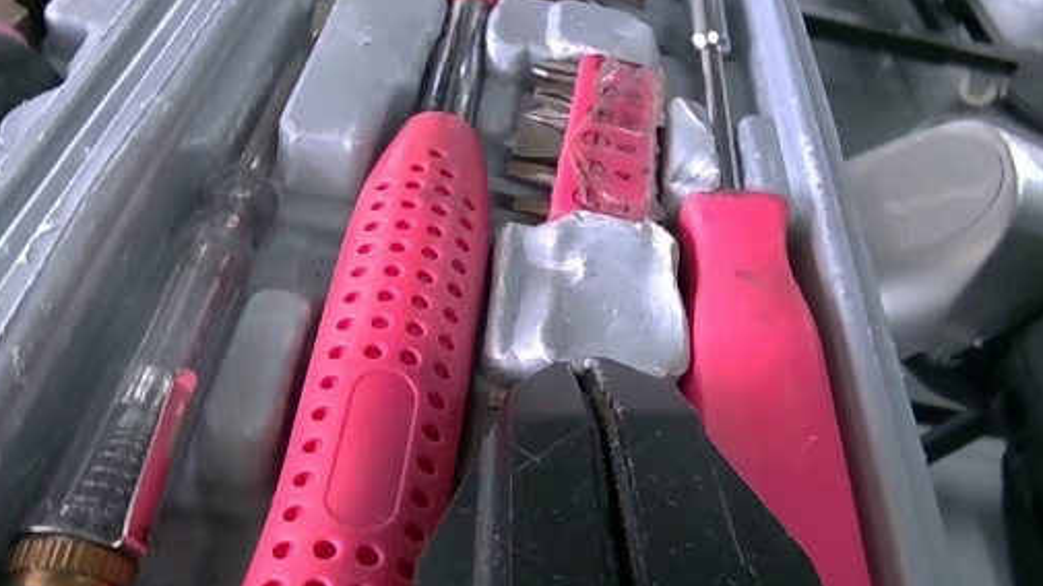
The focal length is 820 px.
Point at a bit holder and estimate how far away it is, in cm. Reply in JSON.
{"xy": [593, 141], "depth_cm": 14.5}
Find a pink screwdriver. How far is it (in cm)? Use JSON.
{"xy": [763, 391], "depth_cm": 11.3}
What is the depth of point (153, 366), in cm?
10.3
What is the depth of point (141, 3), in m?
0.136
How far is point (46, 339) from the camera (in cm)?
9.7
